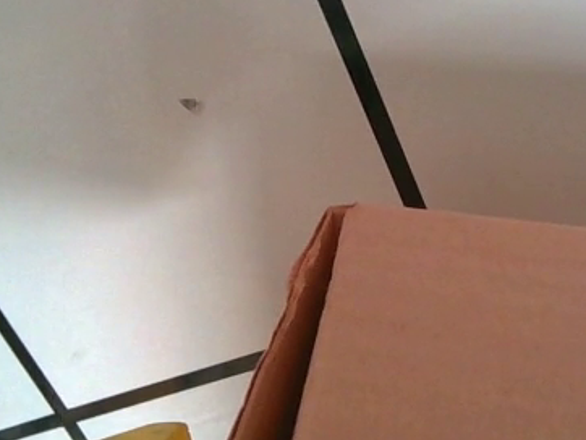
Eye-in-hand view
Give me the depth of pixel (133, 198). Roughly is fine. Its depth is about 13cm.
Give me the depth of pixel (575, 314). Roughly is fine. Its depth is about 7cm.
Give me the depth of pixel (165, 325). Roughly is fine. Its depth is about 14cm.
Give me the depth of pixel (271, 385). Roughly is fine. Its depth is about 7cm.
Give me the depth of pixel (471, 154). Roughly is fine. Its depth is about 12cm.
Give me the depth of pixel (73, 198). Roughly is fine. Its depth is about 14cm.
